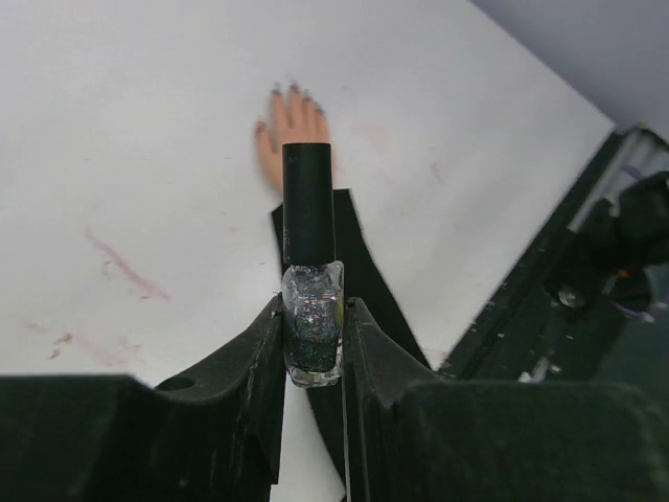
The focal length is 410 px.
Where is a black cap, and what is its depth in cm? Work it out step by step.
Position in the image: (307, 161)
Edge pixels: (308, 143), (309, 264)
Size in the image = √((309 − 308)² + (264 − 143)²) = 121 px
Actual size ≈ 3.5 cm
Distance = focal length × actual size / size in the image = 410 × 3.5 / 121 = 11.9 cm
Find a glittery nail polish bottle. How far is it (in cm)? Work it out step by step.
Position in the image: (312, 288)
Edge pixels: (313, 143), (313, 387)
Size in the image = 387 − 143 = 244 px
Actual size ≈ 7.0 cm
Distance = focal length × actual size / size in the image = 410 × 7.0 / 244 = 11.8 cm
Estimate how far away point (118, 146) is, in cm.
45.1
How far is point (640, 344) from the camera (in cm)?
52.4
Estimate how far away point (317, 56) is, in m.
0.575
